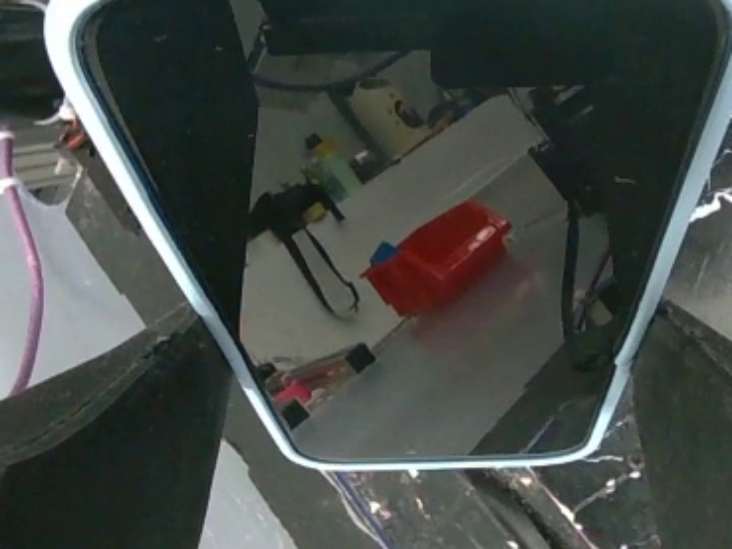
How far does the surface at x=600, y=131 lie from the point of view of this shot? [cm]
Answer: That's 9.2 cm.
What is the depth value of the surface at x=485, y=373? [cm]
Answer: 14.0 cm, roughly.
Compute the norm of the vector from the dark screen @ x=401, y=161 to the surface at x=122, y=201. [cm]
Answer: My estimate is 35.2 cm.
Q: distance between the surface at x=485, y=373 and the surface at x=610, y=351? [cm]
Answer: Close to 2.3 cm.
